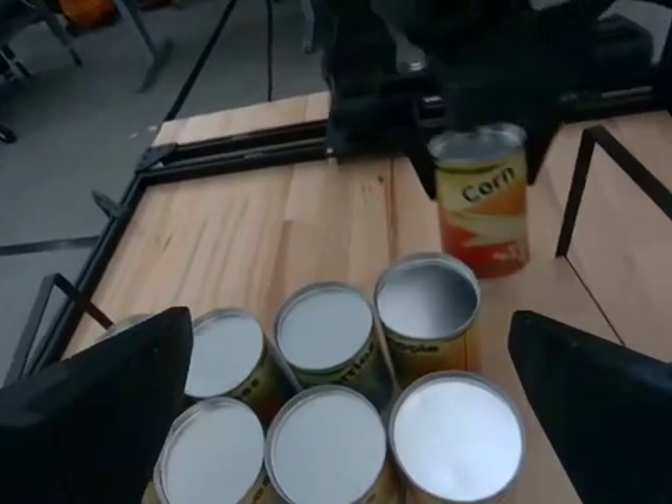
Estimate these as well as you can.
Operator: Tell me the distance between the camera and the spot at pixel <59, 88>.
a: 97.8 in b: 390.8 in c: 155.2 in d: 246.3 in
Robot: c
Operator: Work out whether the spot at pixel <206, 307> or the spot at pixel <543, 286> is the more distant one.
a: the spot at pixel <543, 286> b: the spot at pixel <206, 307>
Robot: b
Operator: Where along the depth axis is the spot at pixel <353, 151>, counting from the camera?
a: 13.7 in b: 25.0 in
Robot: b
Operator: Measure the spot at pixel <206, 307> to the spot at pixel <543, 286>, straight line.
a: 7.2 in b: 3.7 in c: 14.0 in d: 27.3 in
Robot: c
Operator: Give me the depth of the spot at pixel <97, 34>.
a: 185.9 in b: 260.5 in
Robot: a
